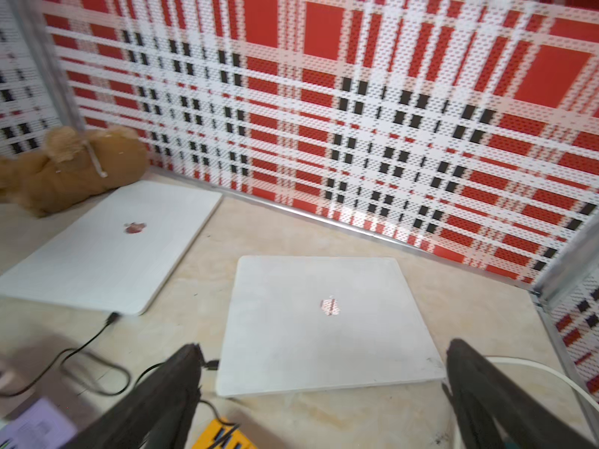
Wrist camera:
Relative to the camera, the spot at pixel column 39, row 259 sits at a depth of 42.5 cm.
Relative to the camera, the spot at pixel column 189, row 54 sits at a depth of 52.4 cm.
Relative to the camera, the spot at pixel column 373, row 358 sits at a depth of 35.0 cm.
